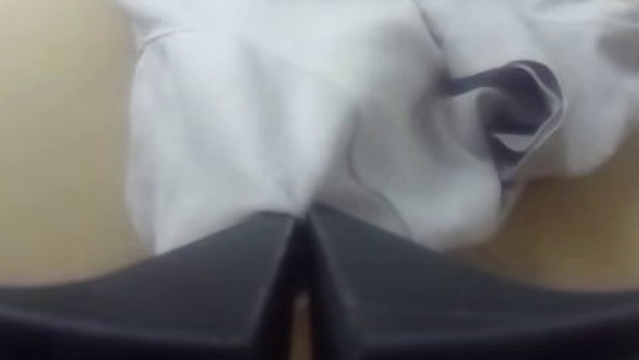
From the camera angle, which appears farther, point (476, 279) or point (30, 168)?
point (30, 168)

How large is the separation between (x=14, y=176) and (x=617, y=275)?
14.90 inches

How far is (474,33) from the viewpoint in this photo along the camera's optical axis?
0.26m

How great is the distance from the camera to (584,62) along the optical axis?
291mm

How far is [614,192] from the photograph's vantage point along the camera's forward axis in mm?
318

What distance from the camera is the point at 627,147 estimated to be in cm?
33.1

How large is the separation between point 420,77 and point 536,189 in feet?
0.43

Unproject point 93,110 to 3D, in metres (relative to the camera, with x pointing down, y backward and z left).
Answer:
(-0.037, -0.277, 0.131)

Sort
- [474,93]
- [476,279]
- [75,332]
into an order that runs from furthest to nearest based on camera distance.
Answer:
1. [474,93]
2. [476,279]
3. [75,332]

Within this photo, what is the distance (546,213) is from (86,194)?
0.897ft

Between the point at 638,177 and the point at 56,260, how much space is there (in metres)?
0.38

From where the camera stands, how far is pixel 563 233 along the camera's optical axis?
11.93 inches

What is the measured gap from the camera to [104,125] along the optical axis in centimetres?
27.6

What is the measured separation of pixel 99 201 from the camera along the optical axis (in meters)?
0.26

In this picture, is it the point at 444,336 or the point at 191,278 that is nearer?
the point at 444,336

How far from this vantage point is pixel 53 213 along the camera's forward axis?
0.26 m

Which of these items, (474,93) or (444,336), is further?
(474,93)

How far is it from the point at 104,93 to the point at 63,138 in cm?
3.6

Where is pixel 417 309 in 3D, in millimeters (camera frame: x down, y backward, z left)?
(14, -53, -10)

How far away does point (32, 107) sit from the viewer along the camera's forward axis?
27.1 centimetres

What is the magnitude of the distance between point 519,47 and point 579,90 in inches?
2.94

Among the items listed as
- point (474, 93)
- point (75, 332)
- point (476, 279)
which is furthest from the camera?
point (474, 93)

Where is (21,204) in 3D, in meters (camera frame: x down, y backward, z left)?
(0.020, -0.255, 0.165)
